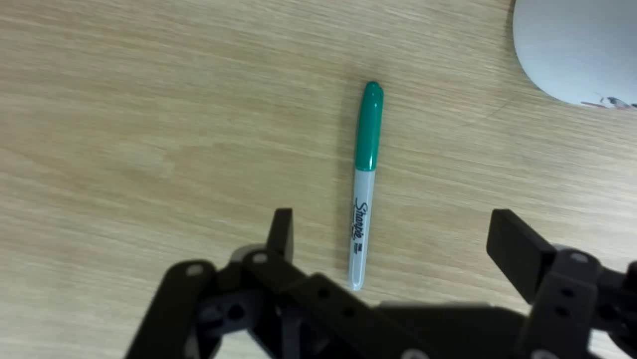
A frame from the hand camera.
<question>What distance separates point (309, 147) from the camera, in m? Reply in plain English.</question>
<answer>Roughly 0.219 meters.</answer>
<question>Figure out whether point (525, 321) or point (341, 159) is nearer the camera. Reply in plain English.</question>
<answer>Point (525, 321) is closer to the camera.</answer>
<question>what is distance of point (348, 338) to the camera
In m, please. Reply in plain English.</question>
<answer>Maybe 0.076 meters.</answer>
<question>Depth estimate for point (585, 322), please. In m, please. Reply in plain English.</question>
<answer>About 0.082 meters.</answer>
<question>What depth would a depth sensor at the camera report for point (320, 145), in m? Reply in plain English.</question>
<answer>I'd estimate 0.218 meters.</answer>
